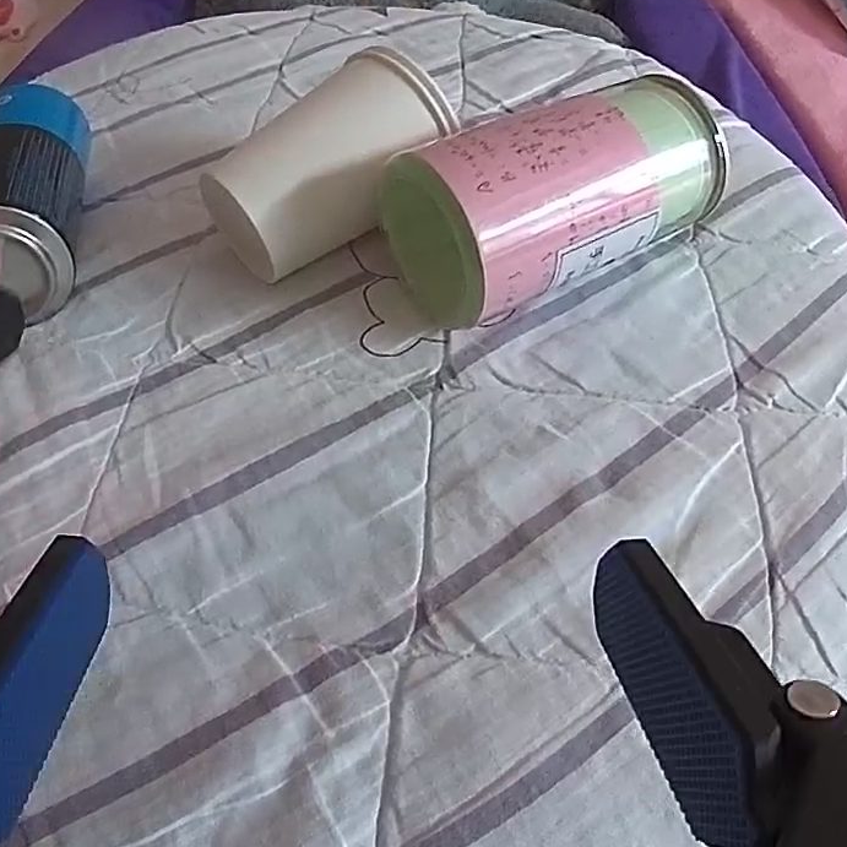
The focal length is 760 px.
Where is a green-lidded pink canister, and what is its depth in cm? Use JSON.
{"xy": [515, 207], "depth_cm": 24.3}
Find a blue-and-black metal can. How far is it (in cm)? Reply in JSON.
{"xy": [25, 157], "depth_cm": 29.0}
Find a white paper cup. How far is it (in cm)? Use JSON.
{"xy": [297, 190], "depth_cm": 28.0}
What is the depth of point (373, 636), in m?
0.20
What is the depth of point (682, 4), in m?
0.86
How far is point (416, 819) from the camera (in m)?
0.16
